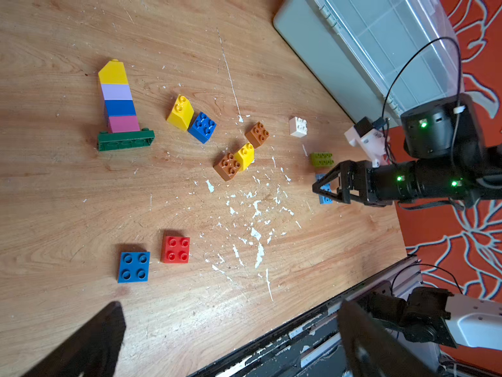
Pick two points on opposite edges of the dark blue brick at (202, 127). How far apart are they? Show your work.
True size ≈ 3.6 cm
Edges: (196, 137), (209, 118)
Size in pixels = √((209 − 196)² + (137 − 118)²) = 23 px
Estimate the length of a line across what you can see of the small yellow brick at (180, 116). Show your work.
True size ≈ 3.9 cm
Edges: (176, 126), (188, 101)
Size in pixels = √((188 − 176)² + (126 − 101)²) = 28 px
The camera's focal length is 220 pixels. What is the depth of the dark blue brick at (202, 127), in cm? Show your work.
Depth = focal length × true size ÷ size in pixels = 220 × 3.6 ÷ 23 = 34.4 cm
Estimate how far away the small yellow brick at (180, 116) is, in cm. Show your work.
Depth = focal length × true size ÷ size in pixels = 220 × 3.9 ÷ 28 = 30.6 cm
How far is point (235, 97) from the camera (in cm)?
40.5
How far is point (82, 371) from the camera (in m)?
0.078
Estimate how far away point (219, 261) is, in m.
0.328
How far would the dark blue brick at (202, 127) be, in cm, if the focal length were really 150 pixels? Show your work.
Depth = focal length × true size ÷ size in pixels = 150 × 3.6 ÷ 23 = 23.5 cm
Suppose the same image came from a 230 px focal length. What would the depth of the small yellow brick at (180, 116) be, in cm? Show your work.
Depth = focal length × true size ÷ size in pixels = 230 × 3.9 ÷ 28 = 32.0 cm
